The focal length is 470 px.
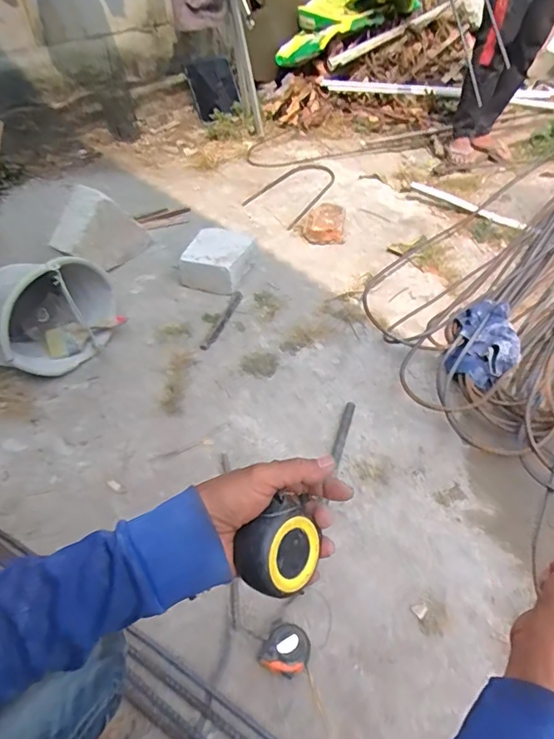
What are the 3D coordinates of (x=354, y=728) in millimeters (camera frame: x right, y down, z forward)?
(113, 520, 685)

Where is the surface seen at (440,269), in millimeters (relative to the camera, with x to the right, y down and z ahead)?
(474, -291, 1372)

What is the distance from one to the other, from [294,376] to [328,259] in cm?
46.7

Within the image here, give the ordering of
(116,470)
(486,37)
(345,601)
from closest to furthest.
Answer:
(345,601) < (116,470) < (486,37)

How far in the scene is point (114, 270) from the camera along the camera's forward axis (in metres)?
1.236

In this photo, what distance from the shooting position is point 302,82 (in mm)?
1922

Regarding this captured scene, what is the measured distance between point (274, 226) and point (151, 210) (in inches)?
15.17

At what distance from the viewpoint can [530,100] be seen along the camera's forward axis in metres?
2.046

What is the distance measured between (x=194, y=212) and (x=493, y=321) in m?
0.962

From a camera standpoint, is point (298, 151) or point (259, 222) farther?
point (298, 151)

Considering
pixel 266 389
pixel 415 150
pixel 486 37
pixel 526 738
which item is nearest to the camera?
pixel 526 738

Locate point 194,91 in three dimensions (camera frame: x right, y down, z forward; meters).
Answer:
(-0.336, -1.130, 1.921)

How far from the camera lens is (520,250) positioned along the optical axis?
4.694 feet

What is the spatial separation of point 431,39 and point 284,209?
1.186 m

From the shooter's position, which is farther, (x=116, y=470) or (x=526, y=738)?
(x=116, y=470)

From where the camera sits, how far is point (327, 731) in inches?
25.75

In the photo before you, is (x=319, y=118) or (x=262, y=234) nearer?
(x=262, y=234)

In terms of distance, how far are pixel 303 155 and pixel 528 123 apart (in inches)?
37.12

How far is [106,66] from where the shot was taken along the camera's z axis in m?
1.525

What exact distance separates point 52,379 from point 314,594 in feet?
2.295

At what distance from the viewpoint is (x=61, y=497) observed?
878 mm

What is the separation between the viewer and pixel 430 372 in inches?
43.86

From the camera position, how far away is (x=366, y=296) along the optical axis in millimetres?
1252
